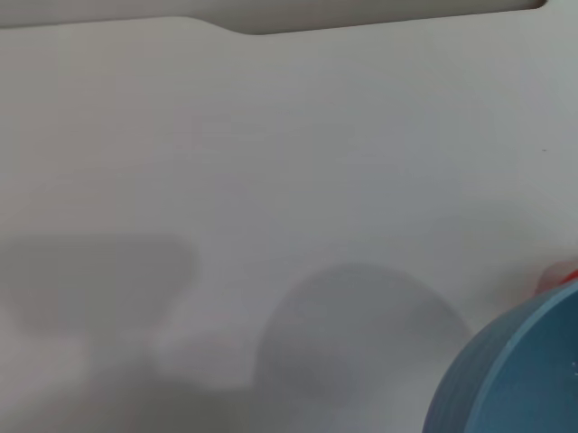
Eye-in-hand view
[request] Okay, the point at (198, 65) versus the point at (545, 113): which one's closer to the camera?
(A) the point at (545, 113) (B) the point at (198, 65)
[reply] (B) the point at (198, 65)
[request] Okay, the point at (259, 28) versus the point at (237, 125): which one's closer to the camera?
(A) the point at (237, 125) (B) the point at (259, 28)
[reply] (A) the point at (237, 125)
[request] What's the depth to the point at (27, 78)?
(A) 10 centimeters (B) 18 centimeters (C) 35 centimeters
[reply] (C) 35 centimeters
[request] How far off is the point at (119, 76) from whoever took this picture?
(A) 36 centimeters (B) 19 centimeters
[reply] (A) 36 centimeters
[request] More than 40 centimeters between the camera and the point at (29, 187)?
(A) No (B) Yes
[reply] (A) No
